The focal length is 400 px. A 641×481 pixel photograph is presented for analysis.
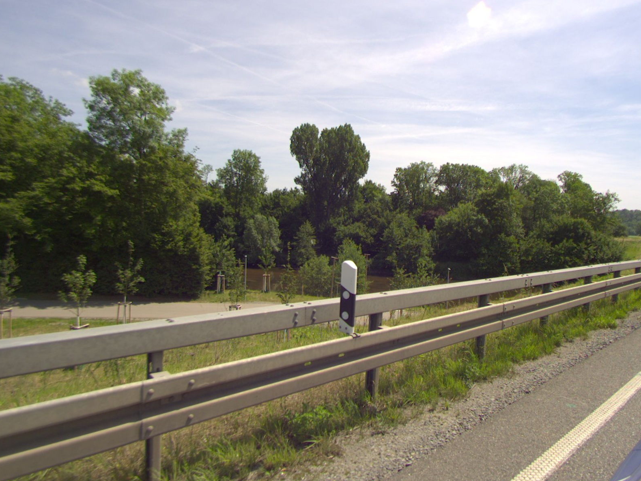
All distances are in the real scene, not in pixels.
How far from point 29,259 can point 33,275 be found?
4.55 feet

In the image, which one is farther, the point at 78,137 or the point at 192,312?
the point at 78,137

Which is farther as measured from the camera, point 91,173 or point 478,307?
point 91,173

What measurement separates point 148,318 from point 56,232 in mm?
11895

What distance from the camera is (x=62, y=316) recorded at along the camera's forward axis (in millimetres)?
29278

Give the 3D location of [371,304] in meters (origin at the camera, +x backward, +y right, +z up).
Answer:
(-38.37, 4.90, -5.88)

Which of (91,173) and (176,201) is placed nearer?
(91,173)

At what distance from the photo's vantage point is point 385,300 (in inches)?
1575

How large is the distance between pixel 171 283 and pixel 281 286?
19511mm

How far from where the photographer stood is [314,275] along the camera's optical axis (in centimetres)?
4617

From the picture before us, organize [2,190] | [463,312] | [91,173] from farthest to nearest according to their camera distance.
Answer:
[91,173] → [2,190] → [463,312]

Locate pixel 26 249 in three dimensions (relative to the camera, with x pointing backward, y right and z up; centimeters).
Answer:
(-3345, -2377, -73)

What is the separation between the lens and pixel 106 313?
101ft

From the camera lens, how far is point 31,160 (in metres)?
32.5

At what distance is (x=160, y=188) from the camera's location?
3702 centimetres

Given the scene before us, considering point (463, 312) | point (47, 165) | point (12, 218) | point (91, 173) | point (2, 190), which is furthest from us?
point (47, 165)

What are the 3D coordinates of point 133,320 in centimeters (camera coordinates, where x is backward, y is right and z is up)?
(-2936, -1332, -551)

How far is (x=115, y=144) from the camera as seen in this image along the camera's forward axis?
35.3 metres

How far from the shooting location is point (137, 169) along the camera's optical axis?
1345 inches

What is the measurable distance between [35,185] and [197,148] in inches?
501

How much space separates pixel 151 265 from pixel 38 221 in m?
8.91

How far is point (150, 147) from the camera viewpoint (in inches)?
1355

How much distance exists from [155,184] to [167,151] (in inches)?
122
